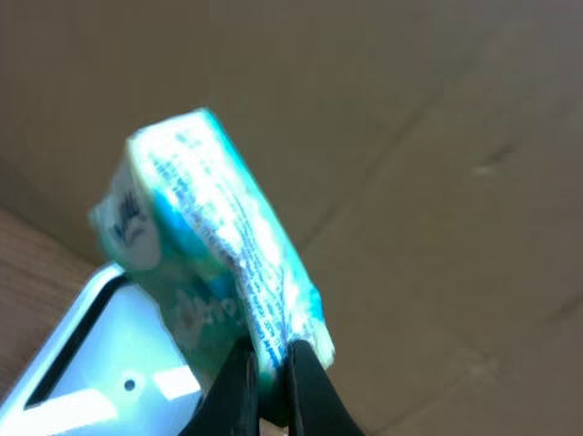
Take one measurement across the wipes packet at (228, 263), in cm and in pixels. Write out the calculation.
Real span ~ 3.8 cm
Edges: (160, 307), (282, 230)
Apparent span = sqrt((282 - 160)**2 + (307 - 230)**2) = 144 px
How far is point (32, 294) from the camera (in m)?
0.26
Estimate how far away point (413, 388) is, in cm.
30.4
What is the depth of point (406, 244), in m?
0.24
